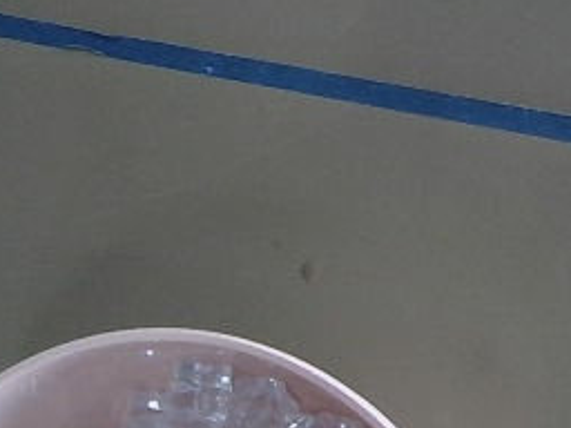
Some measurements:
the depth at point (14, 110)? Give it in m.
I'd say 0.444 m.

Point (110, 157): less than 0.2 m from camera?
No.

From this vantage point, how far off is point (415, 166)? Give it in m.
I'd estimate 0.397 m.

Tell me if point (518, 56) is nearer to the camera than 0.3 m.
No.

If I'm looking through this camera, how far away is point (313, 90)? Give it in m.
Approximately 0.410 m.

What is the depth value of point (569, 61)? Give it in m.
Somewhere near 0.383 m.

